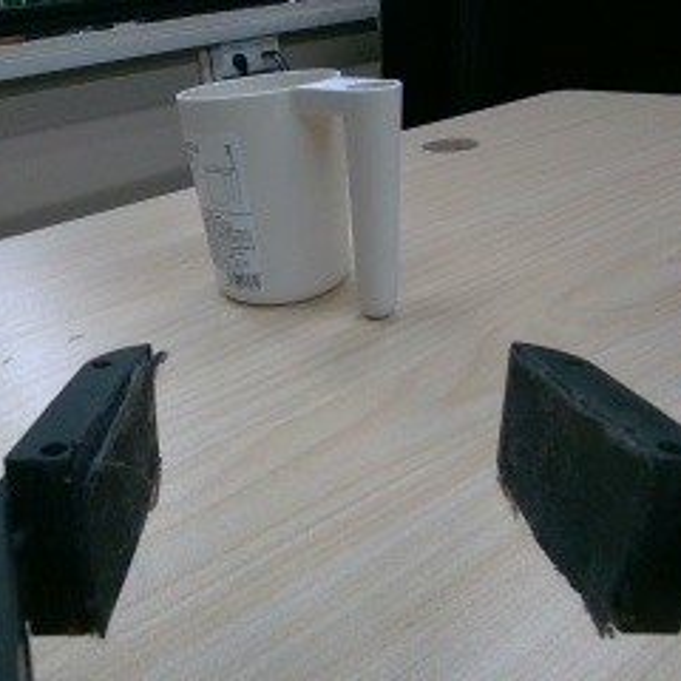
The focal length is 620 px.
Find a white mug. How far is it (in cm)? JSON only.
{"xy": [290, 134], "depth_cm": 25.4}
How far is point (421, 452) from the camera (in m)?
0.197
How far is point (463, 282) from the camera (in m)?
0.300
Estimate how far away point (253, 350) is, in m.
0.265
